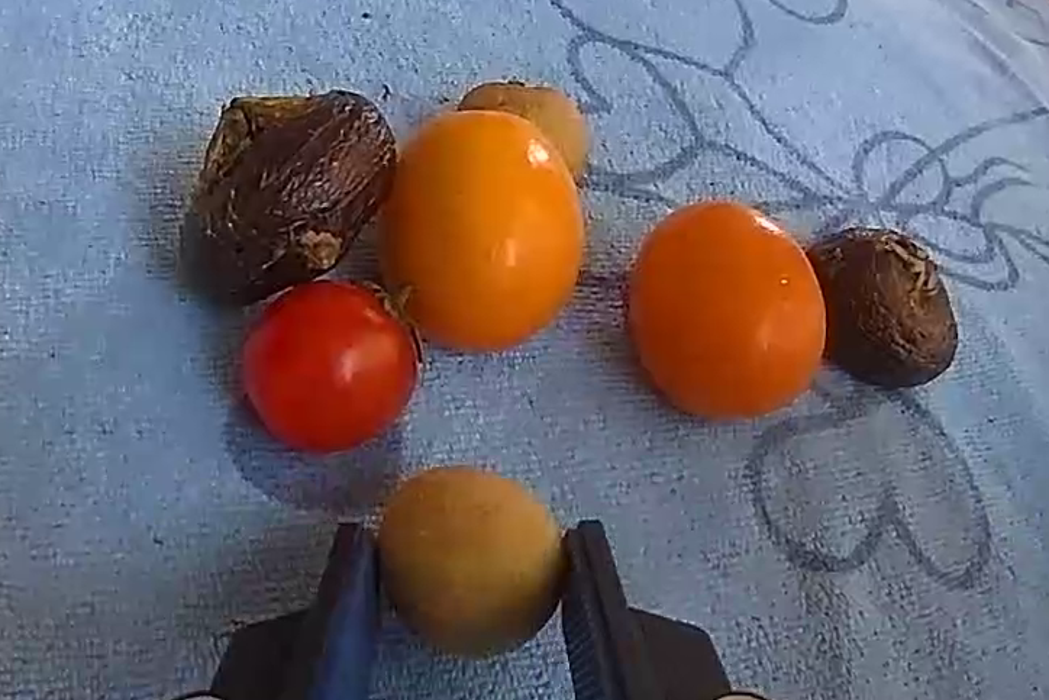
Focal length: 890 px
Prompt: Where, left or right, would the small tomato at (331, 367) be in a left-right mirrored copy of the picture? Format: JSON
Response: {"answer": "right"}

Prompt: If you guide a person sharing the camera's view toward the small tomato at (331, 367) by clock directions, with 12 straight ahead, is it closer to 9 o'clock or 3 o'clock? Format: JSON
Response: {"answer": "9 o'clock"}

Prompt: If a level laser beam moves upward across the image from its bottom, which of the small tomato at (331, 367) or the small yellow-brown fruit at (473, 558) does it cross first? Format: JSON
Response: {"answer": "the small yellow-brown fruit"}

